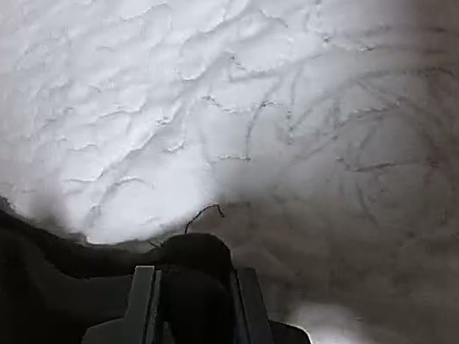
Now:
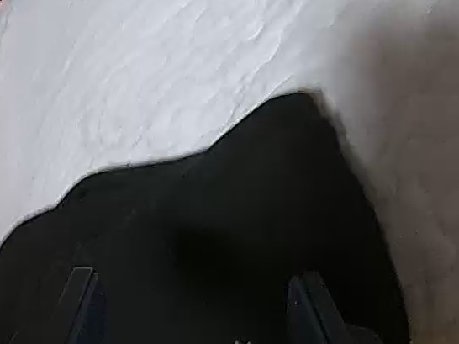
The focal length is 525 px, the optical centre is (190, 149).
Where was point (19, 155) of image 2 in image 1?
out of view
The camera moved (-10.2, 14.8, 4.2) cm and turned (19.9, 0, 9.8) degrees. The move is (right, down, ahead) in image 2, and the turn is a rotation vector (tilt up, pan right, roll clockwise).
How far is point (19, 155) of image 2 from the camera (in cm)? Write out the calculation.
Same point in image 1: out of view, so can't triangulate
Estimated depth ≈ 40.1 cm
